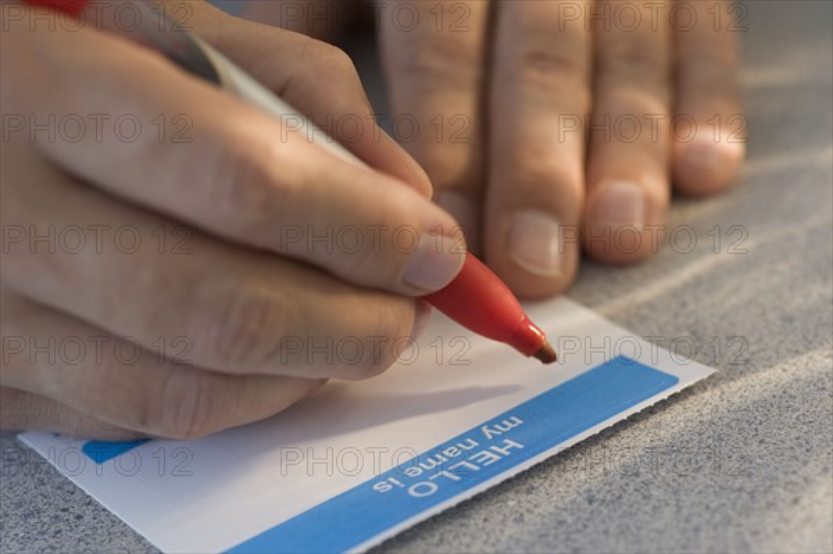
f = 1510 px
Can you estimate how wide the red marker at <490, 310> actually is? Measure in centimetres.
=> 1.0 centimetres.
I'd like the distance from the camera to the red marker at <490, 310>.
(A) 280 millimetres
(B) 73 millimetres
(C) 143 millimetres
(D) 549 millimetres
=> A
